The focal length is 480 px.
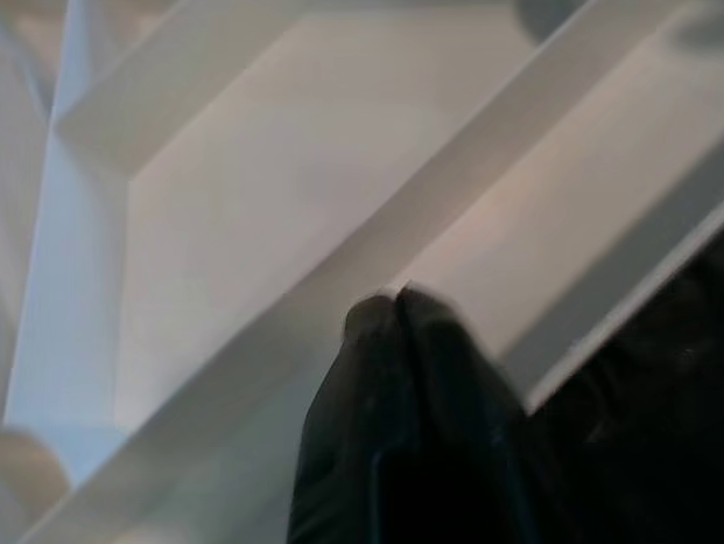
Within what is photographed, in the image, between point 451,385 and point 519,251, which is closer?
point 451,385

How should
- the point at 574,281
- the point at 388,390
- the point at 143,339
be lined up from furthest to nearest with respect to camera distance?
the point at 143,339 → the point at 574,281 → the point at 388,390

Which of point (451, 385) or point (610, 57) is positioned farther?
point (610, 57)

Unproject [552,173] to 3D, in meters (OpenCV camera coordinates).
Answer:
(0.046, -0.024, 0.116)

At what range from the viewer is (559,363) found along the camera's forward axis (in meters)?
0.10

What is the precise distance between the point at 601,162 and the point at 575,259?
25 millimetres

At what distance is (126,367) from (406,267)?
90 millimetres

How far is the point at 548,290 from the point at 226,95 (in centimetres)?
13.1

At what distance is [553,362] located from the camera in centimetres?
9.9

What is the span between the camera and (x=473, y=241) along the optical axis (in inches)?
4.59

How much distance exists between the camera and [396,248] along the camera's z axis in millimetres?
115

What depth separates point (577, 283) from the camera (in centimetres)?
10.5

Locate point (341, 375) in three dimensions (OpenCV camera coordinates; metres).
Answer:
(-0.003, 0.016, 0.071)

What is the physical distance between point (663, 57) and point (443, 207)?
0.202 feet

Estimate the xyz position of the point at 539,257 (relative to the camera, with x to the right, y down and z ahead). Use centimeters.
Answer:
(4.1, -0.3, 11.1)

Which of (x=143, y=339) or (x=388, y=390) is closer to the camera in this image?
(x=388, y=390)

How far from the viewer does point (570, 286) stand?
4.13 inches

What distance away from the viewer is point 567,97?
0.12 meters

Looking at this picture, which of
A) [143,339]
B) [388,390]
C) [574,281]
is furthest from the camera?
[143,339]

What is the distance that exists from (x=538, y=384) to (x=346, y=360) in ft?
0.16

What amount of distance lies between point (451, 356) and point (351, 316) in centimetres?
2.0

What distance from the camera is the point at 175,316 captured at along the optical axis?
0.14 meters

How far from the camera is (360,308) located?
0.08 metres
